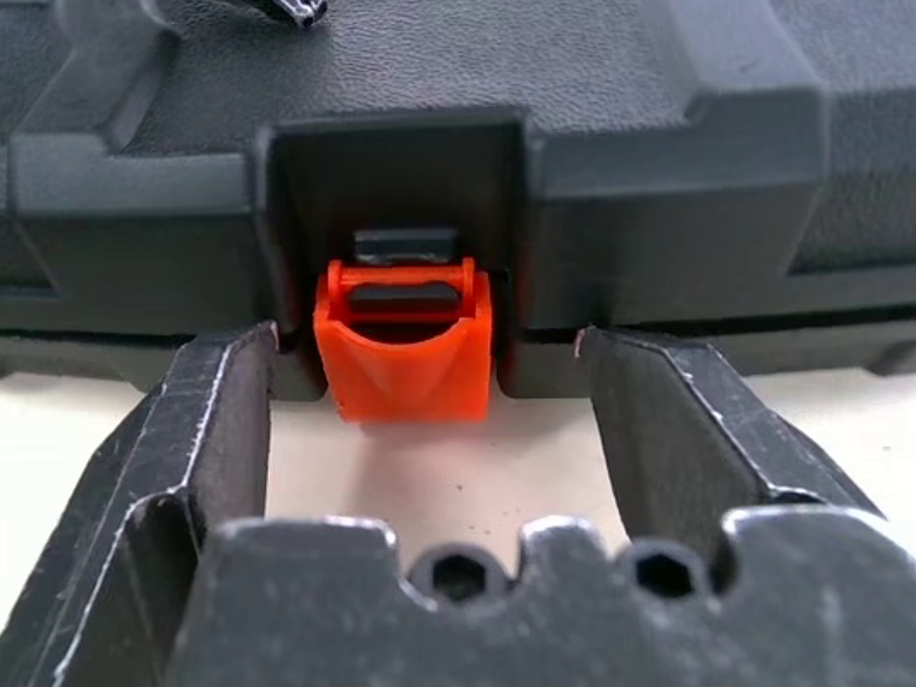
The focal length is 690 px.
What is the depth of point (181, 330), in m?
0.112
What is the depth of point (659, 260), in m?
0.092
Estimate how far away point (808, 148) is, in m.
0.084
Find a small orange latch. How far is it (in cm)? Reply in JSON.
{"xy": [401, 346], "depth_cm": 9.9}
